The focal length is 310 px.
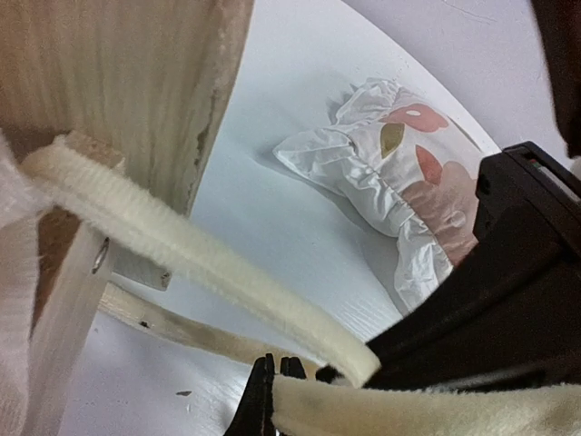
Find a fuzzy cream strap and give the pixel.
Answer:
(418, 411)

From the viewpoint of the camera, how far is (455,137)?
20.3cm

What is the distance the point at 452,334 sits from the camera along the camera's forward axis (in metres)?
0.065

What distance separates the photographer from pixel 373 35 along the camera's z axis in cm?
41.7

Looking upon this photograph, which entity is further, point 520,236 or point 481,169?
point 481,169

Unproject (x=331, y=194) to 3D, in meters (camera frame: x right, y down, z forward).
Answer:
(0.038, -0.014, 0.236)

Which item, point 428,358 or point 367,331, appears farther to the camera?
point 367,331

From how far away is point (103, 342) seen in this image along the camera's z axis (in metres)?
0.132

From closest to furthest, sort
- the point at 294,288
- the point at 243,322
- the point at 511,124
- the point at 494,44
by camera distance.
1. the point at 243,322
2. the point at 294,288
3. the point at 494,44
4. the point at 511,124

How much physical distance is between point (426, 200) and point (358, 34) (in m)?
0.325

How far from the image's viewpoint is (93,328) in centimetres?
13.3

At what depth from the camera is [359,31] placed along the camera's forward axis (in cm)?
40.3

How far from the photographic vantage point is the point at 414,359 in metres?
0.066

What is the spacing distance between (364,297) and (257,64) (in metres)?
0.225

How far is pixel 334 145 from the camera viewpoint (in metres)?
0.190

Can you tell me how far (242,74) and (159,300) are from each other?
202mm

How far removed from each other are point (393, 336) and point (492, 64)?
53.9 centimetres

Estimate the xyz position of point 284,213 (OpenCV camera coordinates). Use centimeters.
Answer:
(0.2, 0.1, 21.1)
